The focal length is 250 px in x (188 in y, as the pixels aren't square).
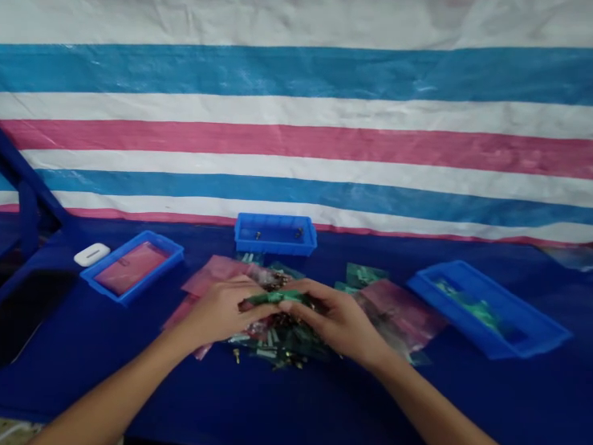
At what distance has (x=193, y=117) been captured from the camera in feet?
1.17

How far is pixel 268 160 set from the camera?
453 millimetres

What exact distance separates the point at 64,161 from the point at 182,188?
0.764 feet

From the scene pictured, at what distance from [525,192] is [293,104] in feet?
1.42

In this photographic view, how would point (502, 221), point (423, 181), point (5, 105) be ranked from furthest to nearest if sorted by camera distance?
point (502, 221), point (423, 181), point (5, 105)

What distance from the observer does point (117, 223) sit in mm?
511

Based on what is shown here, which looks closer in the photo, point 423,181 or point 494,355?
point 494,355

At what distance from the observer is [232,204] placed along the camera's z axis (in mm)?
537

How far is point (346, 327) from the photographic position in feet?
1.09

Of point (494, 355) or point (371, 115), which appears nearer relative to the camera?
point (371, 115)

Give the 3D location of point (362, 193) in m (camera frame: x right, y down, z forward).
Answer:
(0.118, -0.075, 0.536)

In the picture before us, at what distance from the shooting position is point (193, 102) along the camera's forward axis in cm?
33.5

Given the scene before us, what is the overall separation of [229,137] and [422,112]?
0.28m

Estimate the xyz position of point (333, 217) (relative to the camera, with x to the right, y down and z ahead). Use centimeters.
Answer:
(7.1, -1.7, 57.3)

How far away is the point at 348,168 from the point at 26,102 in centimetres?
54.7

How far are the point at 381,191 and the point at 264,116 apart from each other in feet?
0.94

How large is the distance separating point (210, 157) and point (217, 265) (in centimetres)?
25.9

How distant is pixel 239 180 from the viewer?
48.7 centimetres

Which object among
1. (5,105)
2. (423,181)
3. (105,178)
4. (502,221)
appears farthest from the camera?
(502,221)

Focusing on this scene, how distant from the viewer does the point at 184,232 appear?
0.60 meters

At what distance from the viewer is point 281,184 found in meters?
0.51

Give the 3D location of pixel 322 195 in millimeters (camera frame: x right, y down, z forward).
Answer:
(46, -73, 533)

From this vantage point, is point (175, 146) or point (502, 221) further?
point (502, 221)
